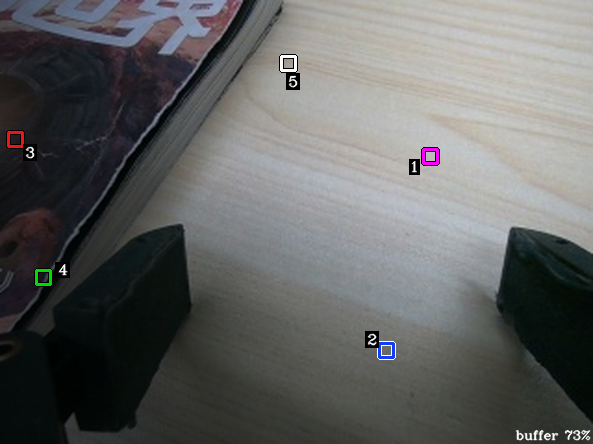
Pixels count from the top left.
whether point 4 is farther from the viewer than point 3 No.
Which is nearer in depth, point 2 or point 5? point 2
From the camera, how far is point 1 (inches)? 4.8
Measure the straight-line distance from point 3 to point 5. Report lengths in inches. 3.6
